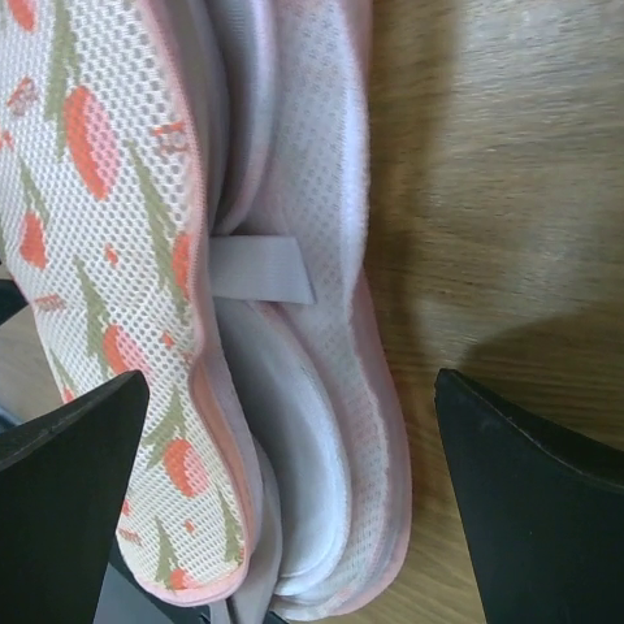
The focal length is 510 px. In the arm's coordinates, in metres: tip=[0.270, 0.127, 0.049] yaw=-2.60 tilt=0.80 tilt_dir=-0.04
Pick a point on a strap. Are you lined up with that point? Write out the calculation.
Strap: at (251, 267)
Spot straight below the gripper: (308, 369)
Gap right in the image: about -0.018 m
Gap up in the image: about 0.031 m
Image right, in the arm's axes = (cos(yaw), sin(yaw)) = (cos(-2.60), sin(-2.60)) = (-0.857, -0.516)
Image up, in the arm's axes = (-sin(yaw), cos(yaw)) = (0.516, -0.857)
Move = gap right * image right + gap up * image up = -0.018 * (-0.857, -0.516) + 0.031 * (0.516, -0.857) = (0.031, -0.017) m
Goal = tip + move = (0.270, 0.127) + (0.031, -0.017) = (0.301, 0.110) m
Length of the move = sqrt(0.031^2 + (-0.017)^2) = 0.035 m
Lined up (within 0.02 m)? 0.035 >= 0.02, so no
